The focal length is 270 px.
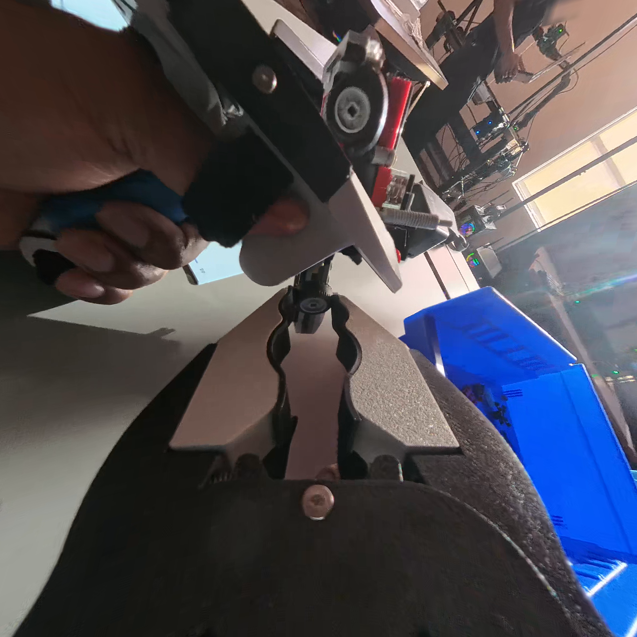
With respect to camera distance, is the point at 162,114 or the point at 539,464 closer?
the point at 162,114

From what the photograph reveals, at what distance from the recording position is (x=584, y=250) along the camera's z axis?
2580 mm

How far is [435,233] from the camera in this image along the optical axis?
0.324 m

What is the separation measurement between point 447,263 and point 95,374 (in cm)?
49.6

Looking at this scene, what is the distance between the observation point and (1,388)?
0.106 metres

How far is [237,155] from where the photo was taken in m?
0.084

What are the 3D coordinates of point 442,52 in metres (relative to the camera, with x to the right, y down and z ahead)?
(1.231, -2.638, 2.648)

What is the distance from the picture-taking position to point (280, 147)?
0.281 feet

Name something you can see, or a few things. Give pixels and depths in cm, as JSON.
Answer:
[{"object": "small black wheel", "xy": [309, 315], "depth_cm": 14.1}, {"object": "blue bin", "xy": [537, 396], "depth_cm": 38.3}, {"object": "grey table", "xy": [86, 379], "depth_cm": 12.3}, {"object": "truck", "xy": [365, 113], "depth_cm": 10.7}]

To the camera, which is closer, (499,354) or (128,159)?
(128,159)

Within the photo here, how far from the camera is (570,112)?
2548 mm

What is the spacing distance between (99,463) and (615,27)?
4007 millimetres

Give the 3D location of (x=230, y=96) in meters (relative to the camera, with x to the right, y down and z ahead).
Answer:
(-0.025, -0.064, 0.077)

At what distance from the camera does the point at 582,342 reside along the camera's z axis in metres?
1.872

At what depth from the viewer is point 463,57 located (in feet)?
5.049

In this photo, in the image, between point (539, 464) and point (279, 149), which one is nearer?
point (279, 149)

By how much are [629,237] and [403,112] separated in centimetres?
362.4
